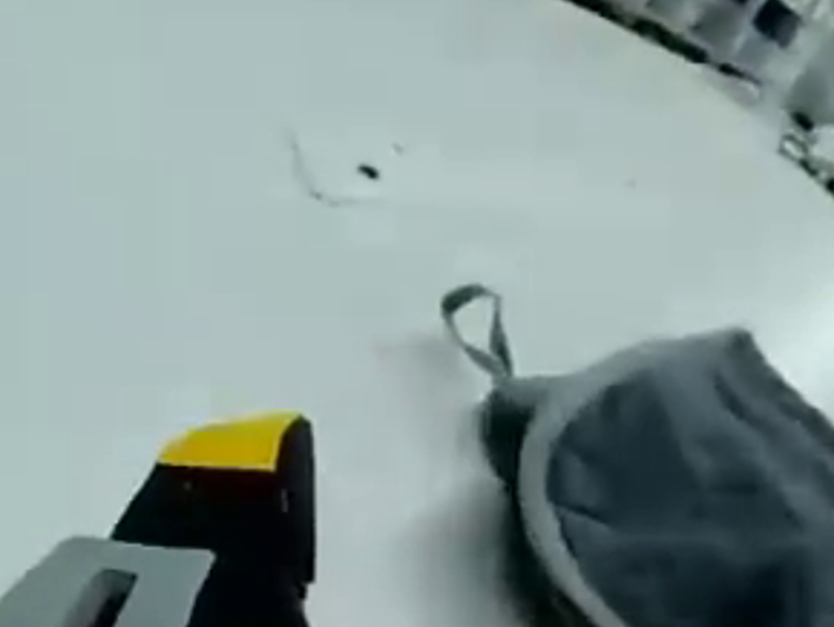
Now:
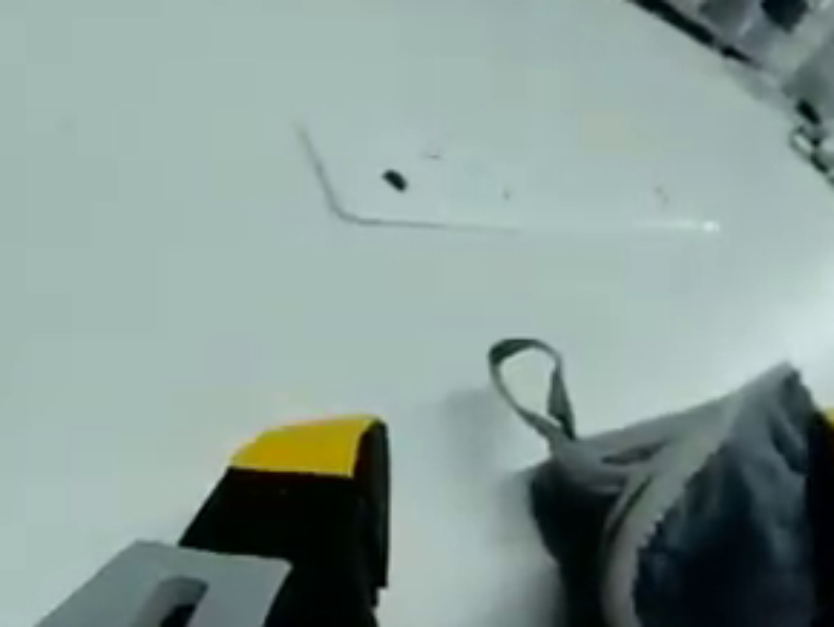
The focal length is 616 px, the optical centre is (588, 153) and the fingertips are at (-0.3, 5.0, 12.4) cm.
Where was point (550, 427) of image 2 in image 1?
[493, 362]
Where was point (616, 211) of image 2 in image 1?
[581, 191]
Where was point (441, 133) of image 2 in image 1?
[410, 128]
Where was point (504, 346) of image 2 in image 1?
[455, 296]
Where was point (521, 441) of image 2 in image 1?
[470, 379]
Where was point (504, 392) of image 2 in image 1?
[456, 336]
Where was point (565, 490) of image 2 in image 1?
[506, 417]
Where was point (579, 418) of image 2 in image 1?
[519, 356]
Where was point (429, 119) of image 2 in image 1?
[399, 117]
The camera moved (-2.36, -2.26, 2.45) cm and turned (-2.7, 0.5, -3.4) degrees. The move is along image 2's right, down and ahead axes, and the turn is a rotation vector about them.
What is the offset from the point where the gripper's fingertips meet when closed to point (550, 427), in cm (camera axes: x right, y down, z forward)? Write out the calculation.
Match in image 1: (493, 362)
Lens distortion: too large to triangulate
Estimated depth ~ 15.5 cm
Right of the camera ~ -1.0 cm
Down from the camera ~ 7.4 cm
Offset = (right, down, depth) - fingertips = (-1.0, 7.4, 15.5) - (-0.3, 5.0, 12.4) = (-0.7, 2.4, 3.1) cm
Between the fingers? no
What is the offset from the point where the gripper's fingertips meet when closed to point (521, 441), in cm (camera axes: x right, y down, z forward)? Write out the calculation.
Match in image 1: (470, 379)
Lens distortion: too large to triangulate
Estimated depth ~ 16.8 cm
Right of the camera ~ -2.0 cm
Down from the camera ~ 8.5 cm
Offset = (right, down, depth) - fingertips = (-2.0, 8.5, 16.8) - (-0.3, 5.0, 12.4) = (-1.7, 3.5, 4.4) cm
Between the fingers? no
